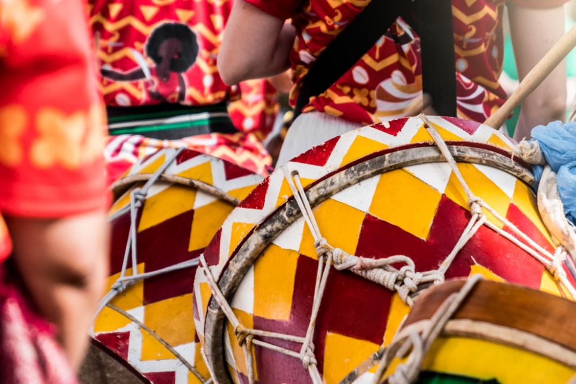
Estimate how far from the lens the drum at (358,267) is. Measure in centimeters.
Around 168.7 centimeters
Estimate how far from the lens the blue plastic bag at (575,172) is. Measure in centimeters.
Around 180.3 centimeters
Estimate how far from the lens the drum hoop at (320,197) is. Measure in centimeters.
Around 173.6 centimeters
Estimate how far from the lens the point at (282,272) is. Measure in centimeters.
Around 175.8 centimeters
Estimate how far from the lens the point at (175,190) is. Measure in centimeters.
Around 216.6 centimeters
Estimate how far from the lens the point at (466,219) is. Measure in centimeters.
Around 170.9 centimeters
